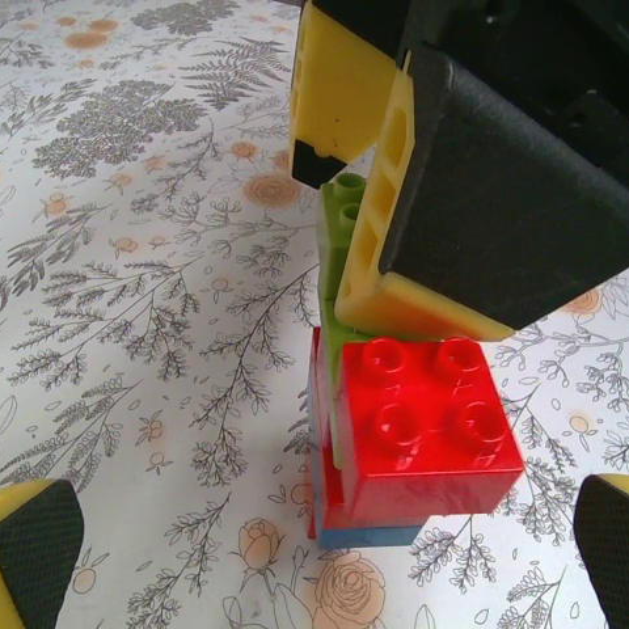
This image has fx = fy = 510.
If a scanner read this picture from top to bottom, which of the lime-green studded brick located at (x=342, y=195) or the red two-by-two studded plastic brick located at (x=430, y=446) would get scanned first? -> the lime-green studded brick
If I poke the red two-by-two studded plastic brick located at (x=430, y=446) on its right side, will it slide toward the centre of the photo? -> yes
